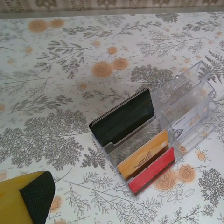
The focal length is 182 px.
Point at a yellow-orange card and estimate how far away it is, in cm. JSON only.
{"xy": [144, 156], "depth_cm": 25.9}
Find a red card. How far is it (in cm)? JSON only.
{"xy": [153, 173], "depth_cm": 27.9}
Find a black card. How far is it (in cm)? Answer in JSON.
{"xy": [125, 117], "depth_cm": 23.4}
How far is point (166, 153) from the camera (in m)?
0.275
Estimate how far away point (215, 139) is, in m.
0.341
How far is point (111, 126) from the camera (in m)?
0.225
